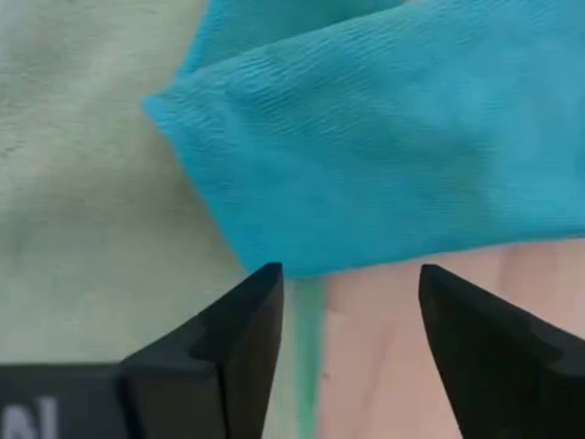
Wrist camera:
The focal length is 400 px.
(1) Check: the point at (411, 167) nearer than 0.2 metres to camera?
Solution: Yes
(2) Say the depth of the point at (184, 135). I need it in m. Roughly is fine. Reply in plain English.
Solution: That's 0.12 metres.
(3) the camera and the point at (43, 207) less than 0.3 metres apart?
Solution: Yes
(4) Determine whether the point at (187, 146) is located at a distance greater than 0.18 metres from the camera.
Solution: No
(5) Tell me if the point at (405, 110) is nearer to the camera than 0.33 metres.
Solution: Yes
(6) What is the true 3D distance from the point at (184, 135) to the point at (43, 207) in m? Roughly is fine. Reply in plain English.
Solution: Close to 0.07 metres.
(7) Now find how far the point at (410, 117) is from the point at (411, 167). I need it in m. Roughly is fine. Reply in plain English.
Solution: Straight line: 0.02 metres.
